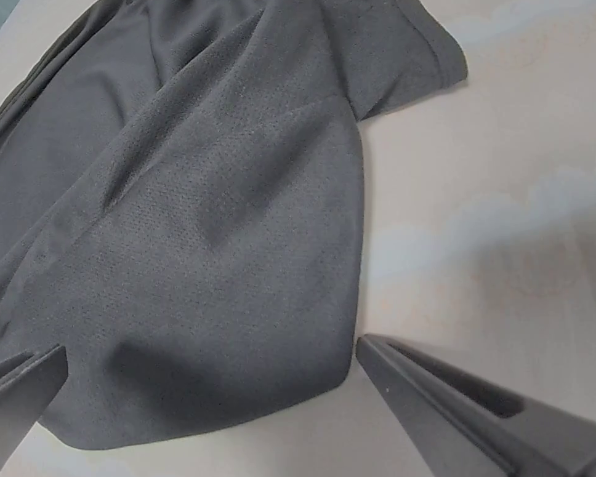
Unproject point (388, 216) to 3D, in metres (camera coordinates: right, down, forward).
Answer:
(0.030, -0.007, 0.106)

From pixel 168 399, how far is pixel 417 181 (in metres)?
0.111

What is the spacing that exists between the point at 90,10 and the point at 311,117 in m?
0.278

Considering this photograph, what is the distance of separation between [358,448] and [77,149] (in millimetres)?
209

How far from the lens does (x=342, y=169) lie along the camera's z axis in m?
0.112

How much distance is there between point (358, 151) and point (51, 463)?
195 millimetres

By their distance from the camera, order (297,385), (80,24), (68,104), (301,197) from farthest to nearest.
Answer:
(80,24) > (68,104) > (301,197) > (297,385)

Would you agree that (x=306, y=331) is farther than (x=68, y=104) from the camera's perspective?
No

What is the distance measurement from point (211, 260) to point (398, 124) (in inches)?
3.27

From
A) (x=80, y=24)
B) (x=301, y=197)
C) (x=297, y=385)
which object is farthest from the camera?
(x=80, y=24)

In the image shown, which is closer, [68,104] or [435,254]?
[435,254]

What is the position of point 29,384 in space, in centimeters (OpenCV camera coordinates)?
(-6.5, 4.1, 6.1)

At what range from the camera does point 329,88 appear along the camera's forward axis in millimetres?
117

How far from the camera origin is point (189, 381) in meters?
0.100

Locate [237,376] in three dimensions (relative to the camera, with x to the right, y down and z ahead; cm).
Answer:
(-1.7, 4.4, 9.7)

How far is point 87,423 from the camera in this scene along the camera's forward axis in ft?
0.329

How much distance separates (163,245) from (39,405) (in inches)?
2.69

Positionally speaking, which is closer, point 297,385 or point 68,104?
point 297,385

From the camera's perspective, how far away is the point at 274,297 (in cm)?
10.2

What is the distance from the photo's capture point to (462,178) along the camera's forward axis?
0.102 meters

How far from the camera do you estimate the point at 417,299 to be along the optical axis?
97 millimetres

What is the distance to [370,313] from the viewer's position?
9.9 centimetres

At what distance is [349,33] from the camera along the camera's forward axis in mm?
129
